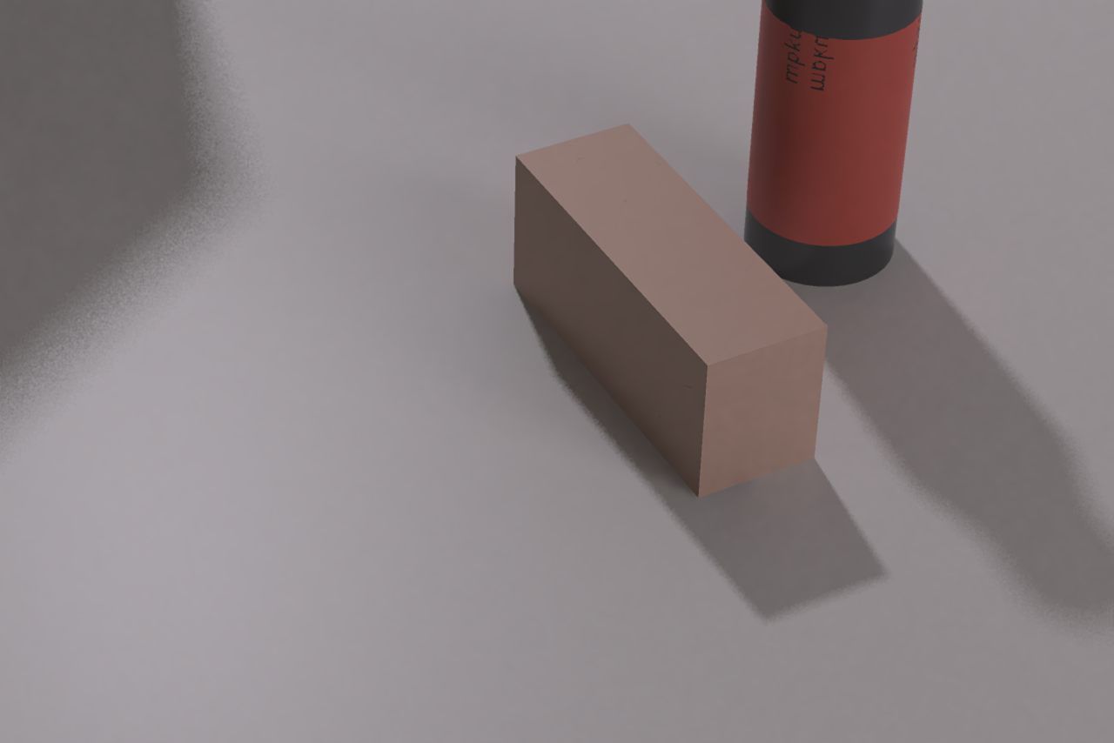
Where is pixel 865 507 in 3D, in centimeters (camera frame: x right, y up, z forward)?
(8.3, -3.7, 79.0)

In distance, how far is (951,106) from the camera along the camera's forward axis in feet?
3.092

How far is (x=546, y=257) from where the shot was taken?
836 mm

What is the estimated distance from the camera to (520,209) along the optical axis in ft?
2.765

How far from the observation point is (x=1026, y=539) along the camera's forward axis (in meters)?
0.781

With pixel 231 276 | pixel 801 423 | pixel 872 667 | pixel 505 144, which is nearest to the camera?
pixel 872 667

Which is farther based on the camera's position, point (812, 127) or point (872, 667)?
point (812, 127)

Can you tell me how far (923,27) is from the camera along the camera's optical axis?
0.979m

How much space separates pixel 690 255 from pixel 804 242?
0.068m

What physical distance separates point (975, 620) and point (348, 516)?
6.57 inches

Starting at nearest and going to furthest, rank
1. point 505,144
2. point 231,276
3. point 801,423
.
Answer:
point 801,423, point 231,276, point 505,144

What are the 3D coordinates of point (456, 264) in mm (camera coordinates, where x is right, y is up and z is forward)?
(-30, 32, 871)

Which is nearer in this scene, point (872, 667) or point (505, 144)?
point (872, 667)

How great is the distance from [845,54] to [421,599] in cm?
19.5

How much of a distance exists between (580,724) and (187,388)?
168 mm

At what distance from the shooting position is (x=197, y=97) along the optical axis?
0.937 metres

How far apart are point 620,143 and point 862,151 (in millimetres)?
69

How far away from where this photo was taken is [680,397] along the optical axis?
78.3 centimetres

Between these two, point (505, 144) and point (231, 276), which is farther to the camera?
point (505, 144)

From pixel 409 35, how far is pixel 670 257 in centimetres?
20.3

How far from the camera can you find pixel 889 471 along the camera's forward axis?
2.631ft

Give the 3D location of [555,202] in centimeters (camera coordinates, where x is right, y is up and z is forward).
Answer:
(0.0, 4.7, 81.9)

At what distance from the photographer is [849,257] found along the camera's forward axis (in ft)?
2.823
